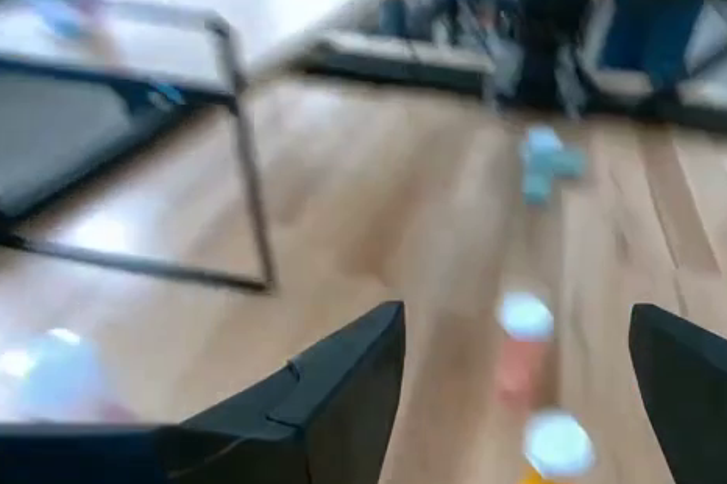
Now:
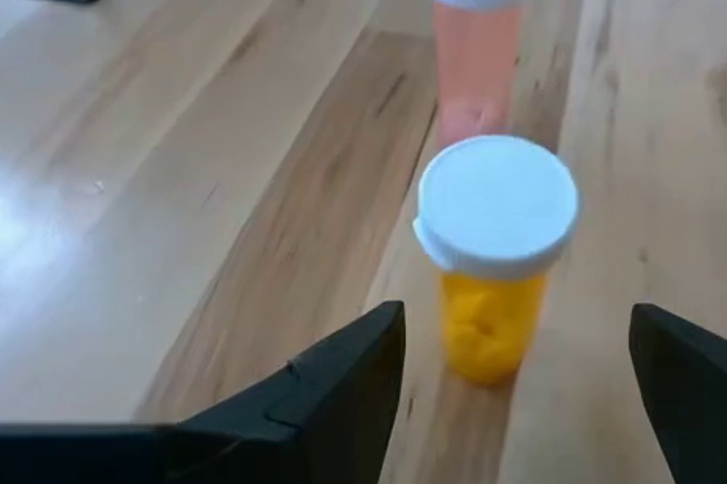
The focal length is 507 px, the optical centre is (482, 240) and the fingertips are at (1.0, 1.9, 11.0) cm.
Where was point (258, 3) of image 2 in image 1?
[369, 291]
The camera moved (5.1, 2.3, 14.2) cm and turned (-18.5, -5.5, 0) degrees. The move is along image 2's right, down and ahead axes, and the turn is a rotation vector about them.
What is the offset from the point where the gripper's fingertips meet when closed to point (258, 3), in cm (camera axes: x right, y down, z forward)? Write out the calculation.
In image 1: (369, 291)
Lens distortion: small
With the camera's turn undone = (369, 291) rotated by (18.5, 5.5, 0) degrees = (418, 126)
Shift in x = 418 − 258 = 160 px
Pixels from centre = 418 − 482 = -64 px
Depth = (focal length × move right − pixels from centre × move ahead) / shift = (507 × 5.1 − (-64) × 14.2) / 160 = (2585.7 − (-908.8)) / 160 = 3494.5 / 160 = 21.8 cm
Right of the camera = (x − centre x) × depth / focal length = (258 − 482) × 21.8 / 507 = -9.6 cm
Down from the camera = (y − centre y) × depth / focal length = (3 − 240) × 21.8 / 507 = -10.2 cm
Offset = (right, down, depth) − fingertips = (-9.6, -10.2, 21.8) − (1.0, 1.9, 11.0) = (-10.6, -12.1, 10.8) cm
If I closed now, would that point be between the fingertips? no
